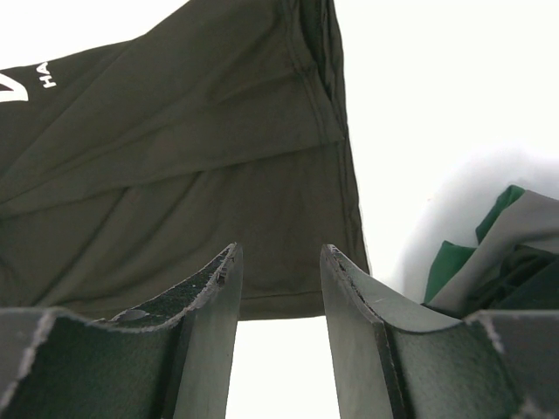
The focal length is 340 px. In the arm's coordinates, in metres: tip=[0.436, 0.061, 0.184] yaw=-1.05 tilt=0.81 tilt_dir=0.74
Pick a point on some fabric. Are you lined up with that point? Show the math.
Fabric: pixel (181, 141)
Going straight down, the gripper lands at: (323, 211)
Error right in the image ≈ -0.132 m
Error up in the image ≈ 0.064 m
Image right, in the arm's axes = (cos(yaw), sin(yaw)) = (cos(-1.05), sin(-1.05)) = (0.498, -0.867)
Image up, in the arm's axes = (-sin(yaw), cos(yaw)) = (0.867, 0.498)
Move = error right * image right + error up * image up = -0.132 * (0.498, -0.867) + 0.064 * (0.867, 0.498) = (-0.010, 0.146) m
Target = tip + move = (0.436, 0.061) + (-0.010, 0.146) = (0.426, 0.207) m
Distance to move = sqrt((-0.010)^2 + 0.146^2) = 0.146 m
Lined up (within 0.02 m)? 0.146 >= 0.02, so no
